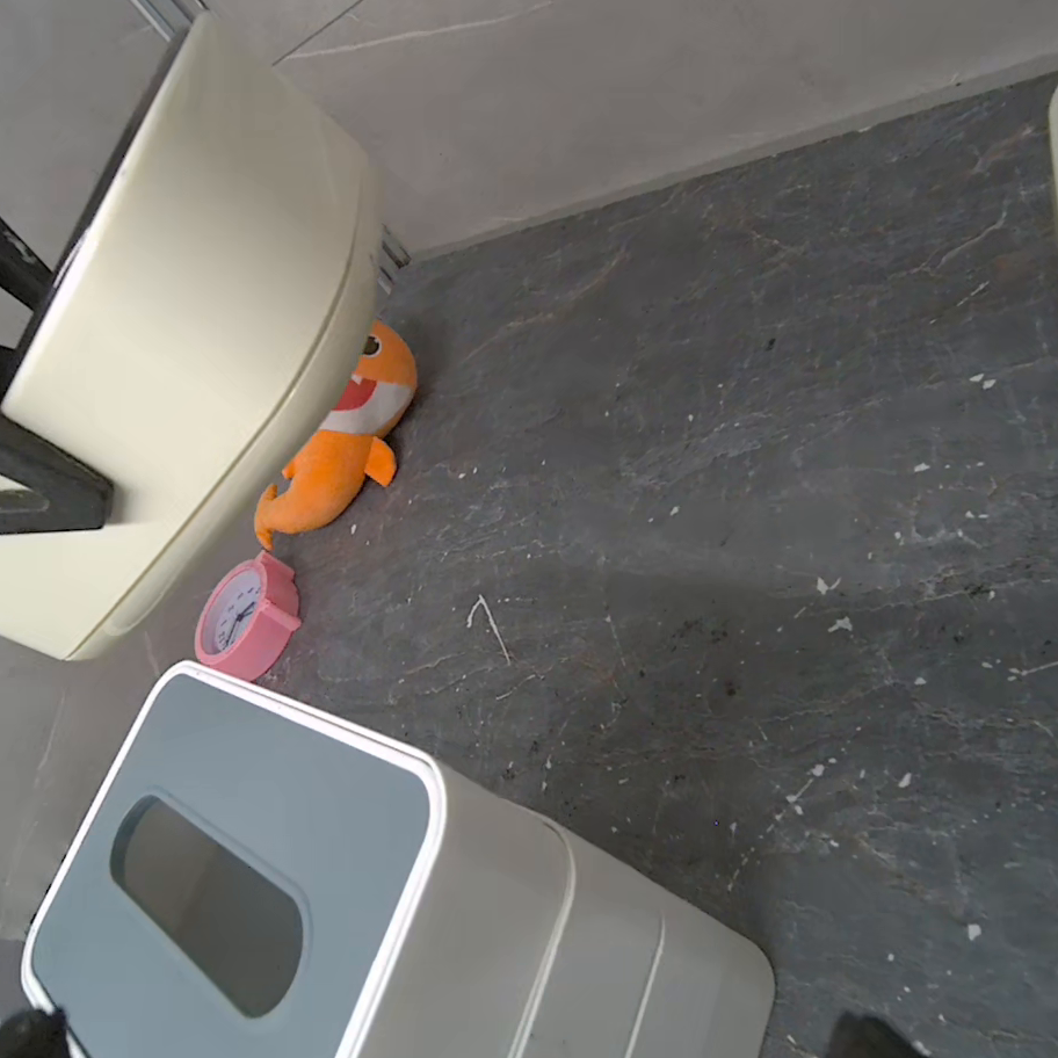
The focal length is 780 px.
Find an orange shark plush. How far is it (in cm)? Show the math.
Pixel: (347, 455)
Opposite edges: (298, 533), (413, 356)
Size in the image = √((413 − 298)² + (533 − 356)²) = 211 px
Actual size ≈ 18.8 cm
Distance = focal length × actual size / size in the image = 780 × 18.8 / 211 = 69.5 cm
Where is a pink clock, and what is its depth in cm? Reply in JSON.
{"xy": [246, 624], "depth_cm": 72.4}
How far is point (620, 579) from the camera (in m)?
0.504
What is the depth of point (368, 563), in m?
0.695
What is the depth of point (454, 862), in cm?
19.3
